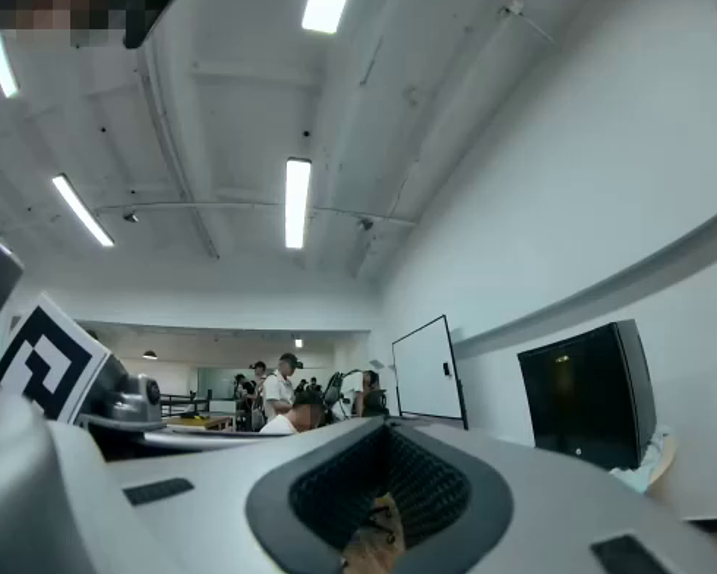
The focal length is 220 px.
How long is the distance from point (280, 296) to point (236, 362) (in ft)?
8.84

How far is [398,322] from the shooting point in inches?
117.89

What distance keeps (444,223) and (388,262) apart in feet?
4.78

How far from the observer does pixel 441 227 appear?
7.001ft

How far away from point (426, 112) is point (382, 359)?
3.24 m

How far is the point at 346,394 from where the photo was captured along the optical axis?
2501 mm

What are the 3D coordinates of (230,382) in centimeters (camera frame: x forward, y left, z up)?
(458.7, 304.0, -215.9)

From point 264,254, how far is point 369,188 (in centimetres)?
218.3

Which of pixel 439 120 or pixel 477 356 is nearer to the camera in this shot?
pixel 439 120

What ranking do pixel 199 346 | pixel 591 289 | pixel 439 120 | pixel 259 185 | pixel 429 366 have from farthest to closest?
pixel 199 346, pixel 259 185, pixel 429 366, pixel 439 120, pixel 591 289

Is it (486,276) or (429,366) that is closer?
(486,276)

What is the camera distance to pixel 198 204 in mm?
2103

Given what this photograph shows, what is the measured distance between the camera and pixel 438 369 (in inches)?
70.14

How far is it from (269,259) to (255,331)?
1228 mm

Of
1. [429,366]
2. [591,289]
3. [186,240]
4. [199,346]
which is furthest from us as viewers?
[199,346]

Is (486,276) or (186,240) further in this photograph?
(186,240)

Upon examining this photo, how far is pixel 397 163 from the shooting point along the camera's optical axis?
2144mm

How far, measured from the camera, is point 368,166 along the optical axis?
2.19m

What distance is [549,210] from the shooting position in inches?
39.92

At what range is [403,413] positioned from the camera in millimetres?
2344

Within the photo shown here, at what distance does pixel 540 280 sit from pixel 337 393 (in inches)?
94.00

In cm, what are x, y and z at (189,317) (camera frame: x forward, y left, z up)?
(307.4, 266.4, -41.5)

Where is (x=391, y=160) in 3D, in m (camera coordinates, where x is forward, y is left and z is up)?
(2.120, -0.312, 1.307)
